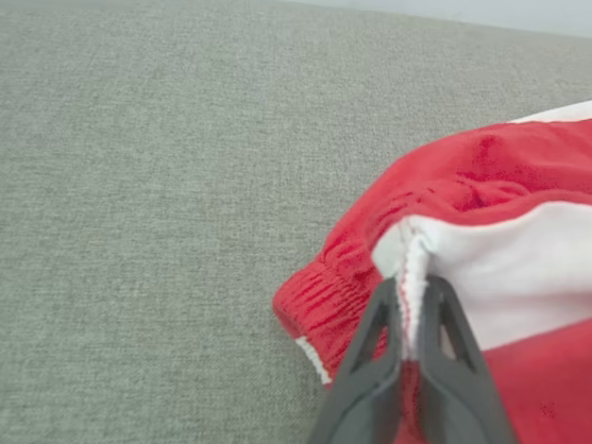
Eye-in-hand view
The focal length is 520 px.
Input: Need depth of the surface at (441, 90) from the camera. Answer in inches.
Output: about 10.6 inches
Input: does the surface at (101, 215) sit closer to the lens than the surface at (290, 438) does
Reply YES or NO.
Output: NO
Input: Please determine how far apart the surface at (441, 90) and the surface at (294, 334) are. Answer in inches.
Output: about 6.6 inches
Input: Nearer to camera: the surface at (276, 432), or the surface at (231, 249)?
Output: the surface at (276, 432)
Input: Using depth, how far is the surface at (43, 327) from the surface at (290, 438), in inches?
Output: about 3.3 inches
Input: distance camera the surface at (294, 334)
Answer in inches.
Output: about 6.5 inches
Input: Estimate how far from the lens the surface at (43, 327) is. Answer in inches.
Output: about 6.7 inches
